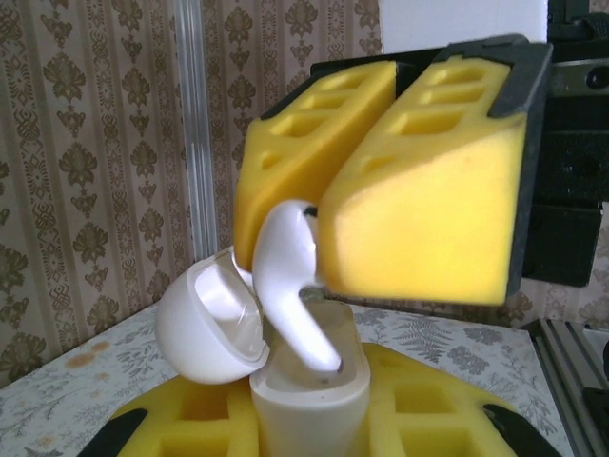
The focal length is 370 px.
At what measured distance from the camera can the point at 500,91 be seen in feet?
0.222

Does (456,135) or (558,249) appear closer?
(456,135)

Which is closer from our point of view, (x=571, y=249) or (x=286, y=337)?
(x=286, y=337)

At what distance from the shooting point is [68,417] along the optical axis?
17.89 inches

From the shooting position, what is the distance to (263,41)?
761 mm

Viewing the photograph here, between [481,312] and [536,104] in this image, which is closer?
[536,104]

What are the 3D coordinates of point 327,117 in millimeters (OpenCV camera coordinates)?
(4, -24, 81)

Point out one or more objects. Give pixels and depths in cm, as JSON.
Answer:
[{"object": "earbud", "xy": [288, 276], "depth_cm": 5.7}, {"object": "open charging case", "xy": [309, 390], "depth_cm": 5.8}]

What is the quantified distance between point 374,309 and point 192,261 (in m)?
0.456

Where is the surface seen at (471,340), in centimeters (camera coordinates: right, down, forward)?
(27.3, 18.5, 61.4)

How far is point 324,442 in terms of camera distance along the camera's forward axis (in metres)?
0.056

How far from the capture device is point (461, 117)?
0.064 m

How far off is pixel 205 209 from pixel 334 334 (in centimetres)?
85.7

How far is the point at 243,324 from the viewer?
0.063 metres

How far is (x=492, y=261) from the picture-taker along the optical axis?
0.063 m

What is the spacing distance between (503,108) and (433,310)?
2.445 feet

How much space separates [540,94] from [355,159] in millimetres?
39

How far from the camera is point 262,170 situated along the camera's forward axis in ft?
0.221
